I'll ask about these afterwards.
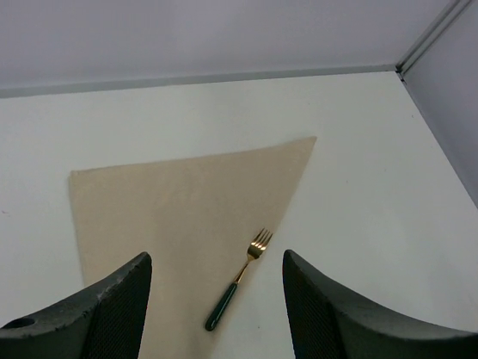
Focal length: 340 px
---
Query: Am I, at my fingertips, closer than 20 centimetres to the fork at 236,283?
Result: no
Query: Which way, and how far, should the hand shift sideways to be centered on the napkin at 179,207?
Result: left by 6.5 centimetres
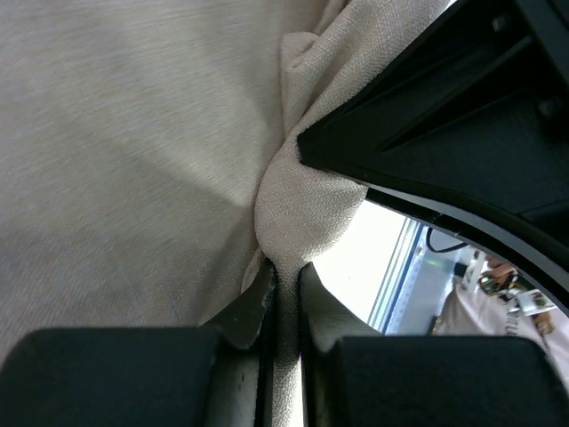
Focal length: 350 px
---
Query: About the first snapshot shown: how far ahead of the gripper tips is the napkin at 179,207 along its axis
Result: 29.6 centimetres
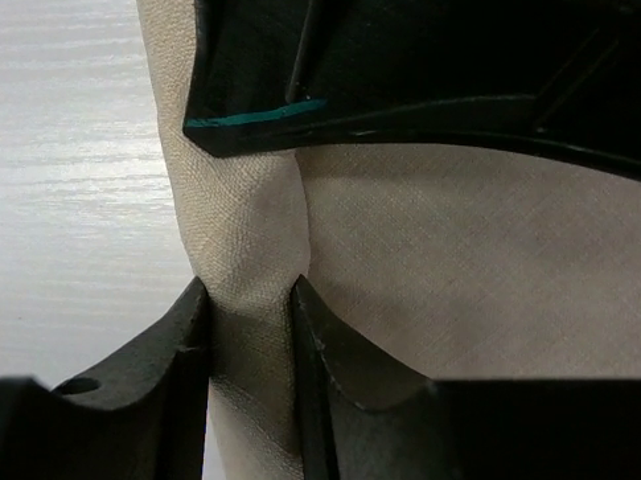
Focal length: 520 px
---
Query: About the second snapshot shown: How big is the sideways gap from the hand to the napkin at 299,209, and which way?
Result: right by 0.5 centimetres
